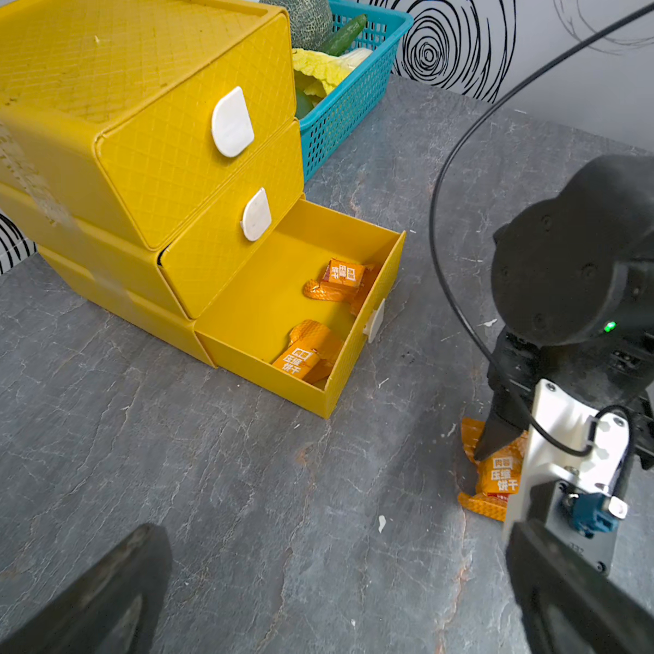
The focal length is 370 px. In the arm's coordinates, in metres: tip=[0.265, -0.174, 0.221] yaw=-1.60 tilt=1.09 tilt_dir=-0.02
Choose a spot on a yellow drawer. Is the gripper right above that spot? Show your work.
Yellow drawer: at (69, 94)
Going straight down, the gripper lands at: (343, 583)
Error right in the picture ≈ -0.156 m
Error up in the picture ≈ 0.218 m
Picture right, in the arm's axes = (cos(yaw), sin(yaw)) = (cos(-1.60), sin(-1.60)) = (-0.029, -1.000)
Picture up, in the arm's axes = (-sin(yaw), cos(yaw)) = (1.000, -0.029)
Move = error right * picture right + error up * picture up = -0.156 * (-0.029, -1.000) + 0.218 * (1.000, -0.029) = (0.223, 0.150) m
Target = tip + move = (0.265, -0.174) + (0.223, 0.150) = (0.488, -0.024) m
Distance to move = sqrt(0.223^2 + 0.150^2) = 0.269 m
Lined up (within 0.02 m)? 0.269 >= 0.02, so no
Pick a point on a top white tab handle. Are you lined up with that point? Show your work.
Top white tab handle: at (232, 126)
Going straight down, the gripper lands at: (343, 583)
Error right in the picture ≈ -0.071 m
Error up in the picture ≈ 0.238 m
Picture right, in the arm's axes = (cos(yaw), sin(yaw)) = (cos(-1.60), sin(-1.60)) = (-0.029, -1.000)
Picture up, in the arm's axes = (-sin(yaw), cos(yaw)) = (1.000, -0.029)
Move = error right * picture right + error up * picture up = -0.071 * (-0.029, -1.000) + 0.238 * (1.000, -0.029) = (0.240, 0.064) m
Target = tip + move = (0.265, -0.174) + (0.240, 0.064) = (0.505, -0.110) m
Distance to move = sqrt(0.240^2 + 0.064^2) = 0.248 m
Lined up (within 0.02 m)? 0.248 >= 0.02, so no
